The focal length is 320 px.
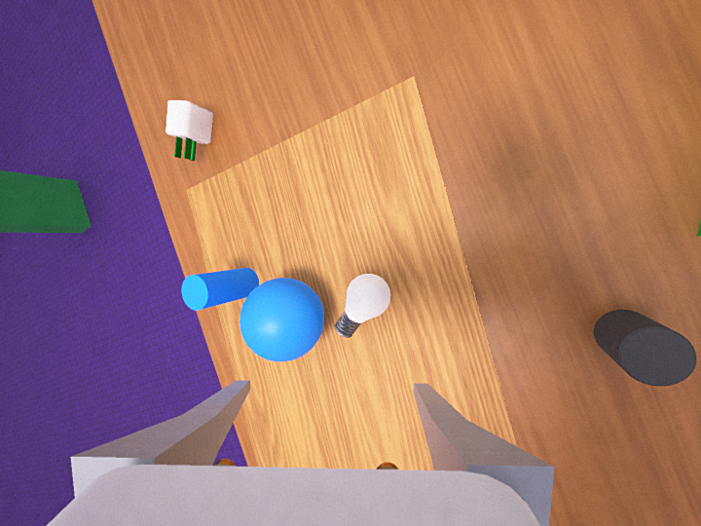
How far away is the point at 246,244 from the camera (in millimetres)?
307

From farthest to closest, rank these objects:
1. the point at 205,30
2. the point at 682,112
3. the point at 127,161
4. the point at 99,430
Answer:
the point at 99,430 → the point at 127,161 → the point at 205,30 → the point at 682,112

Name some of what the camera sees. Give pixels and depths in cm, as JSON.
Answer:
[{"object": "plug", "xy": [188, 127], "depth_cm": 28.8}, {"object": "ball", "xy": [281, 319], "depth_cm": 22.4}, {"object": "cylinder", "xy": [645, 348], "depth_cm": 16.2}, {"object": "bulb", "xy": [363, 303], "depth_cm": 22.8}]

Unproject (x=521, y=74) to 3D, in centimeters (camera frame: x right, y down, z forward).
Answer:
(11.3, -12.5, 21.0)

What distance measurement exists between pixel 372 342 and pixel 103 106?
73.95 inches

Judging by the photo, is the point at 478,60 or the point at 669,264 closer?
the point at 669,264

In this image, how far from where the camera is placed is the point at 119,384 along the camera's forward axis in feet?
5.30

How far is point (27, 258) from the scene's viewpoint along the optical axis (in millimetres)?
1863

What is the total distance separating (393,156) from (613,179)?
0.14 metres

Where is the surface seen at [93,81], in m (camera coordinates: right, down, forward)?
(-1.216, -0.861, 1.500)

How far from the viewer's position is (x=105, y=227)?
1.56 meters

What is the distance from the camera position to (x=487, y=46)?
0.708ft

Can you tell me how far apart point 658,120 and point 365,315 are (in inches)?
8.42

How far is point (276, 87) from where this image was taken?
283 mm

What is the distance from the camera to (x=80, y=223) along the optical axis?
1554 millimetres

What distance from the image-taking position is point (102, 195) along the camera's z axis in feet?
5.07

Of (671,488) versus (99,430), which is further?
(99,430)

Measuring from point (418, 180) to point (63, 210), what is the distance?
1.92m
